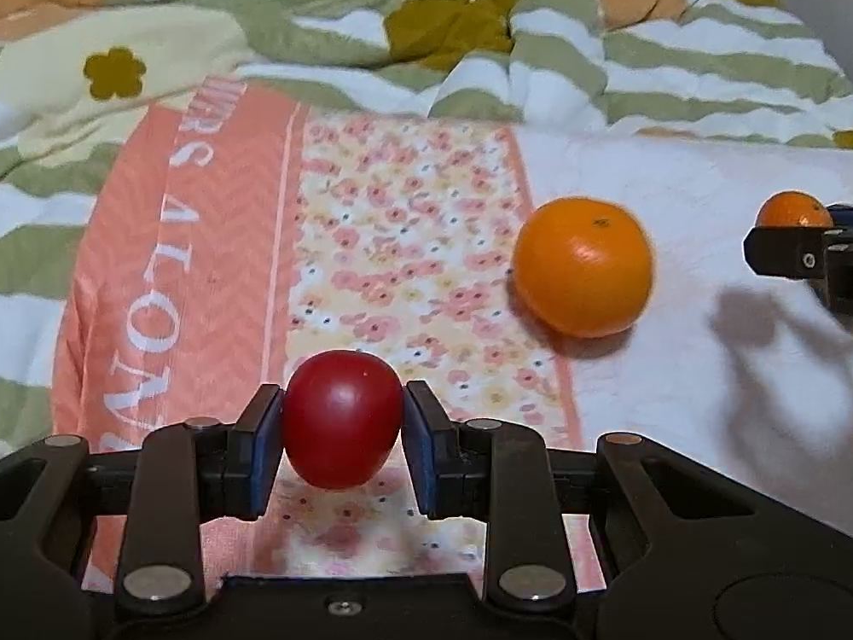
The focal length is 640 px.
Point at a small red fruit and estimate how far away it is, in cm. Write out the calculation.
Location: (343, 401)
Edge pixels: (342, 350), (342, 488)
Apparent size = 488 - 350 = 138 px
Physical size ≈ 3.2 cm
Distance = focal length · physical size / apparent size = 640 · 3.2 / 138 = 14.8 cm
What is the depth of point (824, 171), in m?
0.33
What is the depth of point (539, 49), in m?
0.62
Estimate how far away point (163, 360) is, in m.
0.22
